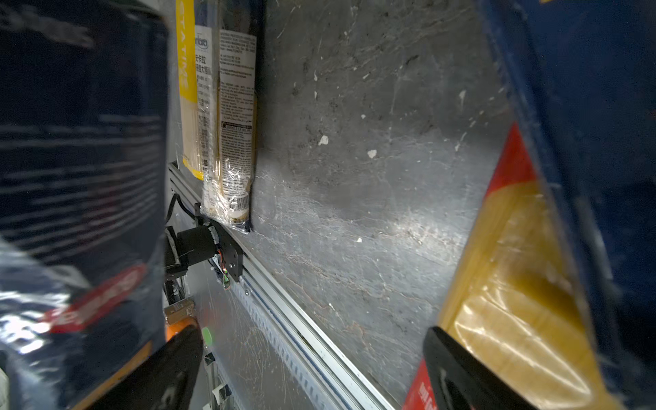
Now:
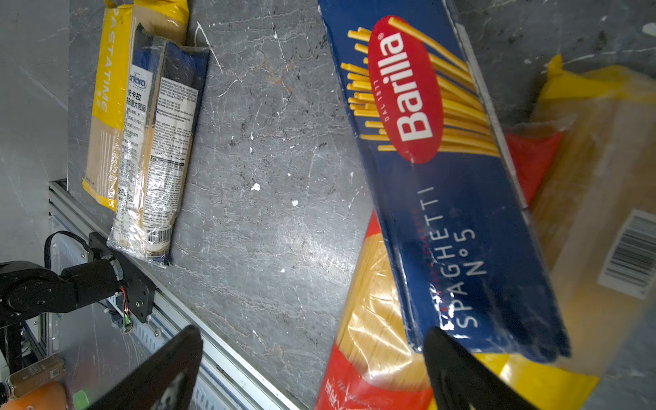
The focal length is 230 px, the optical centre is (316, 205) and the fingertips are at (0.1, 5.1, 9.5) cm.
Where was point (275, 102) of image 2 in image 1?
[342, 18]
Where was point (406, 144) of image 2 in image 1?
out of view
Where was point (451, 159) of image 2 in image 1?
out of view
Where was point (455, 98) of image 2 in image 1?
out of view
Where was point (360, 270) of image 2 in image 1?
[478, 242]
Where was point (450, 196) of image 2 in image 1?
out of view
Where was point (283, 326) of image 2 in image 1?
[362, 304]
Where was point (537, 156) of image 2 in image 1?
out of view
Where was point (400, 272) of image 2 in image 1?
[593, 252]
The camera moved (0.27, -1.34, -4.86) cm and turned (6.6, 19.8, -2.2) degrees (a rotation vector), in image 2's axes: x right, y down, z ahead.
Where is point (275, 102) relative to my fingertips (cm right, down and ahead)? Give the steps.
In image 1: (342, 18)
Lens distortion: small
Without the rotation = (342, 18) rotated by (-6.6, -19.8, 2.2) degrees = (269, 56)
Disparity in y = 56 - 102 = -46 px
Pixels from centre = 56 - 205 = -149 px
Depth = (focal length * move down - pixels from centre * move ahead) / disparity = (230 * (-1.34) - (-149) * (-4.86)) / (-46) = (-308.2 - 724.14) / (-46) = -1032.34 / (-46) = 22.4 cm
Right of the camera ≈ -3.9 cm
Down from the camera ≈ -9.3 cm
From the fingertips = (right, down, depth) - fingertips = (-3.9, -9.3, 22.4) - (0.1, 5.1, 9.5) = (-4.0, -14.4, 12.9) cm
Between the fingers? no
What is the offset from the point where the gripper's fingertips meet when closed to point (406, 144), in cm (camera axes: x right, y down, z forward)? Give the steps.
In image 1: out of view, so can't triangulate
Estimated depth ≈ 13.0 cm
Right of the camera ≈ 5.1 cm
Down from the camera ≈ -3.2 cm
From the fingertips = (right, down, depth) - fingertips = (5.1, -3.2, 13.0) - (0.1, 5.1, 9.5) = (5.0, -8.3, 3.5) cm
Between the fingers? no
